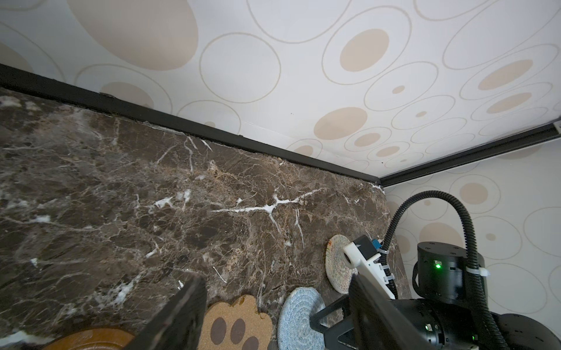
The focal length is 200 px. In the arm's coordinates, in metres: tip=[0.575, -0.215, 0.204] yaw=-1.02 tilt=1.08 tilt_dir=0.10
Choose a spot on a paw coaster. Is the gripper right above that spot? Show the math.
Paw coaster: pixel (236, 327)
Spot straight below the gripper: (172, 283)
Offset right in the picture: about 0.082 m
Offset up in the picture: about -0.047 m
Picture right, in the arm's axes = (cos(yaw), sin(yaw)) = (cos(-1.02), sin(-1.02)) = (0.523, -0.852)
Picture up, in the arm's axes = (-sin(yaw), cos(yaw)) = (0.852, 0.523)
Move = offset right * picture right + offset up * picture up = 0.082 * (0.523, -0.852) + (-0.047) * (0.852, 0.523) = (0.003, -0.094) m
Goal = tip + move = (0.575, -0.215) + (0.003, -0.094) = (0.578, -0.309) m
Distance to move = sqrt(0.003^2 + (-0.094)^2) = 0.094 m
Lined up (within 0.02 m)? 0.094 >= 0.02, so no
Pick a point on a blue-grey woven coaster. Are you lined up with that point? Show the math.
Blue-grey woven coaster: pixel (297, 337)
Spot straight below the gripper: (172, 283)
Offset right in the picture: about 0.185 m
Offset up in the picture: about -0.070 m
Picture right, in the arm's axes = (cos(yaw), sin(yaw)) = (cos(-1.02), sin(-1.02)) = (0.523, -0.852)
Picture up, in the arm's axes = (-sin(yaw), cos(yaw)) = (0.852, 0.523)
Move = offset right * picture right + offset up * picture up = 0.185 * (0.523, -0.852) + (-0.070) * (0.852, 0.523) = (0.037, -0.194) m
Goal = tip + move = (0.575, -0.215) + (0.037, -0.194) = (0.612, -0.409) m
Distance to move = sqrt(0.037^2 + (-0.194)^2) = 0.197 m
Lined up (within 0.02 m)? 0.197 >= 0.02, so no
